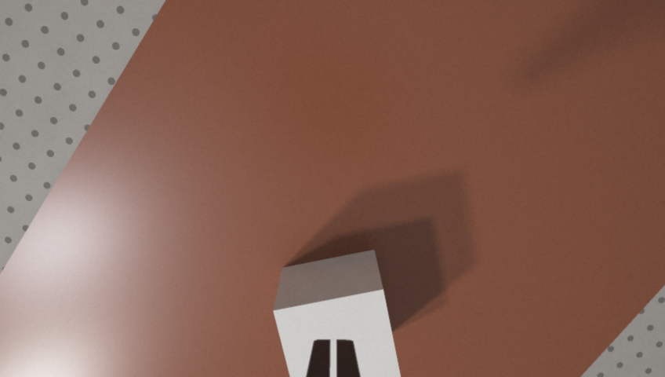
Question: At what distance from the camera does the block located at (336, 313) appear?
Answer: 176 millimetres

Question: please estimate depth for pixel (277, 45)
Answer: 190 millimetres

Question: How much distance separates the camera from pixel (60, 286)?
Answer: 211 millimetres

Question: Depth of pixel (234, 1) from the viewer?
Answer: 186 millimetres

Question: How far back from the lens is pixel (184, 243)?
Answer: 207 millimetres

